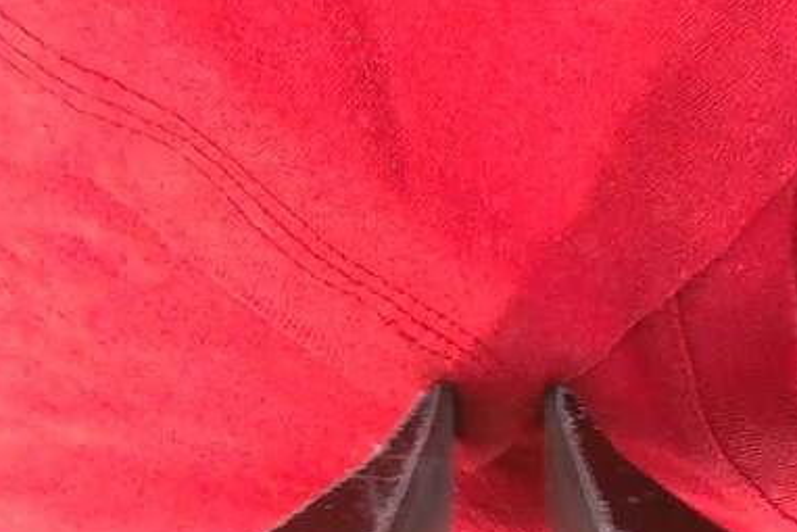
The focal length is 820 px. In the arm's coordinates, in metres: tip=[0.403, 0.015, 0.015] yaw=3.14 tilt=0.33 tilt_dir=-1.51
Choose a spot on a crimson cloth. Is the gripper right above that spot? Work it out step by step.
Crimson cloth: pixel (750, 115)
Going straight down, the gripper lands at: (496, 409)
Error right in the picture ≈ 0.038 m
Error up in the picture ≈ 0.055 m
Picture right, in the arm's axes = (cos(yaw), sin(yaw)) = (cos(3.14), sin(3.14)) = (-1.000, 0.002)
Picture up, in the arm's axes = (-sin(yaw), cos(yaw)) = (-0.002, -1.000)
Move = error right × picture right + error up × picture up = 0.038 × (-1.000, 0.002) + 0.055 × (-0.002, -1.000) = (-0.038, -0.055) m
New position = tip + move = (0.403, 0.015) + (-0.038, -0.055) = (0.365, -0.040) m
Distance to move = √((-0.038)² + (-0.055)²) = 0.067 m
Lined up (within 0.02 m)? 0.067 ≥ 0.02, so no
